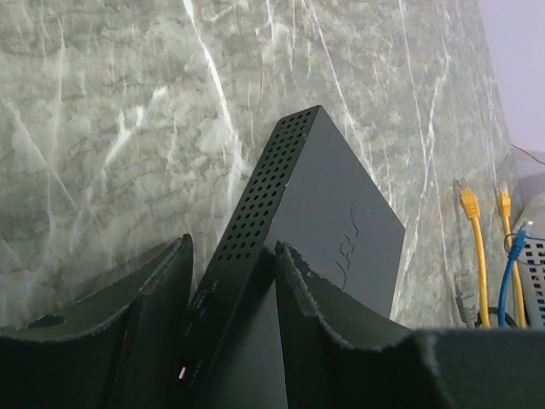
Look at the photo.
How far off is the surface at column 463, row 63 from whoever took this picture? Approximately 52.4 cm.
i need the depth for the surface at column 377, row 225 Approximately 22.4 cm.
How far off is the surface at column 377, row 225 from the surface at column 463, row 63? Approximately 39.8 cm.
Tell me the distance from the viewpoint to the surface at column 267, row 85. Approximately 20.8 cm.
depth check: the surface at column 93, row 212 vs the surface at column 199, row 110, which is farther The surface at column 199, row 110.
